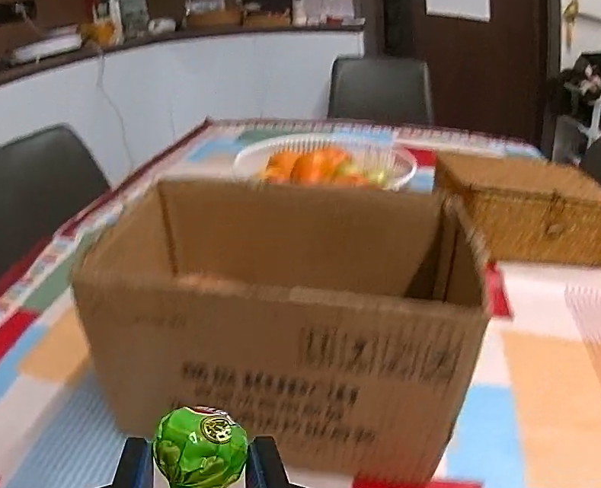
Question: Is a lollipop in the frame?
Answer: Yep

Question: Distance, the spot at [68, 81] to the cardboard box at pixel [292, 379]?
Answer: 145.2 cm

Question: Depth estimate for the spot at [247, 419], please.
Answer: 27.2 cm

Question: What's the 3D distance the spot at [120, 444] to the spot at [329, 60]?
Answer: 187.1 cm

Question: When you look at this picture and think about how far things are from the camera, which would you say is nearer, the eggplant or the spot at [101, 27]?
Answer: No eggplant in this image

